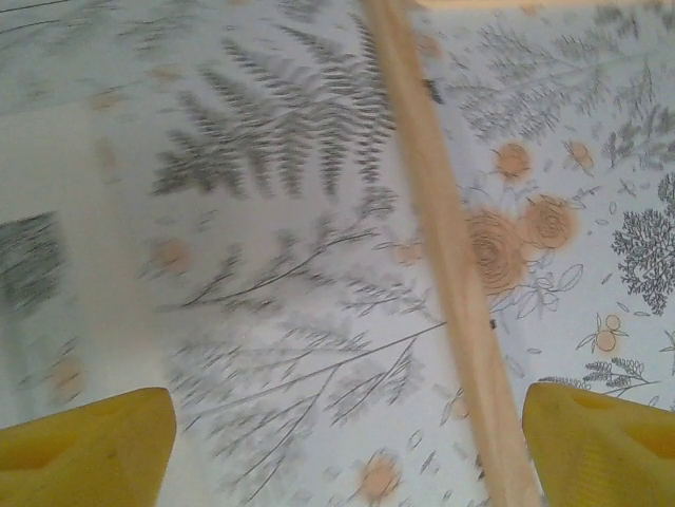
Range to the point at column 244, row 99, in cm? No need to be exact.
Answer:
20 centimetres.
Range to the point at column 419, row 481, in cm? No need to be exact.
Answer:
18 centimetres.
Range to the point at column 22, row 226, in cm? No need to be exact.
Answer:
17 centimetres.
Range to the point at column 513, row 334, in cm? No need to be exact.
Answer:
20 centimetres.
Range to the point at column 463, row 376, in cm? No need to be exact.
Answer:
19 centimetres.
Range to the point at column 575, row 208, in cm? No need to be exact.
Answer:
23 centimetres.
